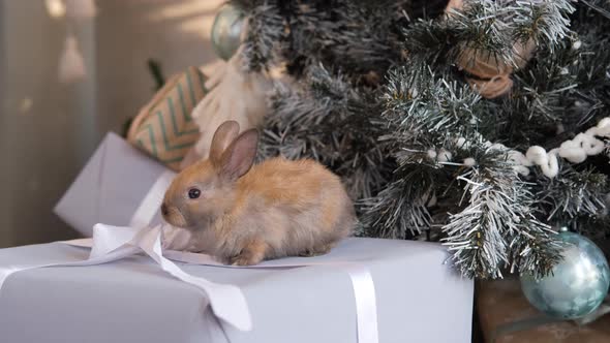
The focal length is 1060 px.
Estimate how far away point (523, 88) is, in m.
1.165
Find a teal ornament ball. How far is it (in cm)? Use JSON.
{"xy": [227, 31], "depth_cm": 136.8}
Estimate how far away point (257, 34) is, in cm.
130.8
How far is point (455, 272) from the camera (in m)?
1.068
